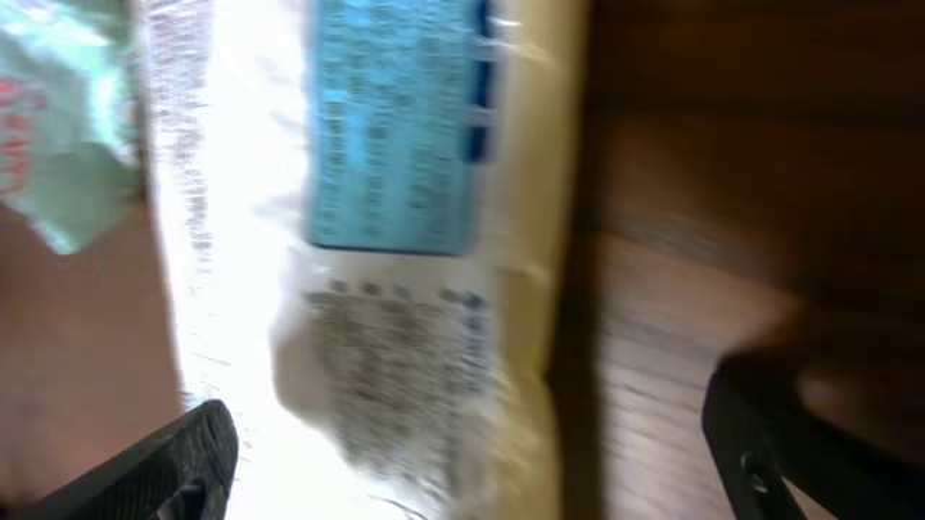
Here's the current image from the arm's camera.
### Where does the green packet seen at (68, 161) lie vertically with respect to the gripper's line of approach, according to the wrist camera (inches)? Use a full sentence.
The up/down move of the end effector in its own frame that lines it up with the green packet seen at (68, 161) is 1.3 inches up.

### If I wanted my jaws lined up with the green packet seen at (68, 161), how far would I slide sideways (inches)? Use a full sentence.
Measured sideways from the fingers, the position of the green packet seen at (68, 161) is 5.8 inches to the left.

### How far in the gripper's pointing direction does the green packet seen at (68, 161) lie beyond the fingertips (inches)? Use a full sentence.
Along the tool axis, the green packet seen at (68, 161) sits beyond the tool tip by 4.0 inches.

